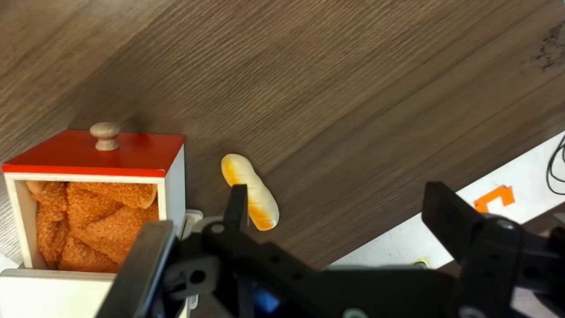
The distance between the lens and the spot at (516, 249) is 98 mm.
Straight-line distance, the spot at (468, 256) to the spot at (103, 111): 320 mm.
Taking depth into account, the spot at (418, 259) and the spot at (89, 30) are 1340 mm apart.
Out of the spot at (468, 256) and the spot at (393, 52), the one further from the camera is the spot at (393, 52).
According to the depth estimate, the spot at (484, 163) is 367 mm from the camera.
